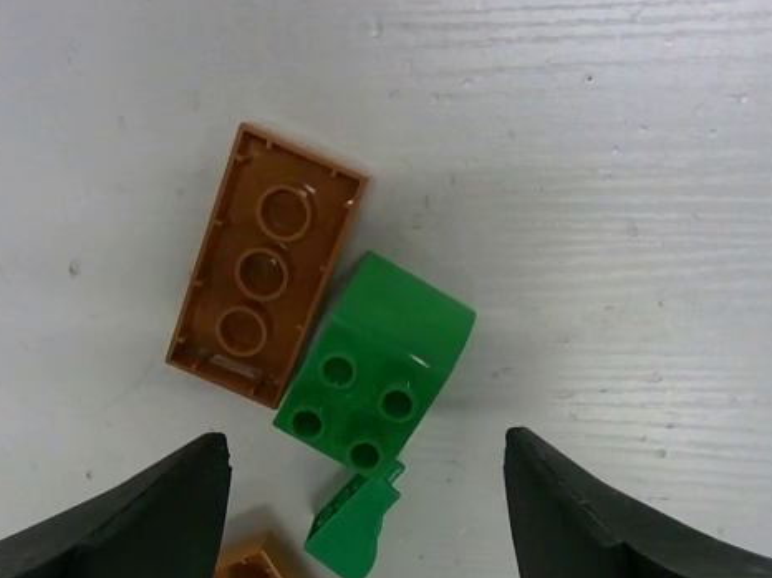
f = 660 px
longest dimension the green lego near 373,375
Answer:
48 mm
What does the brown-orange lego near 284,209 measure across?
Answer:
31 mm
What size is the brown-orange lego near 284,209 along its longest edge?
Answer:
65 mm
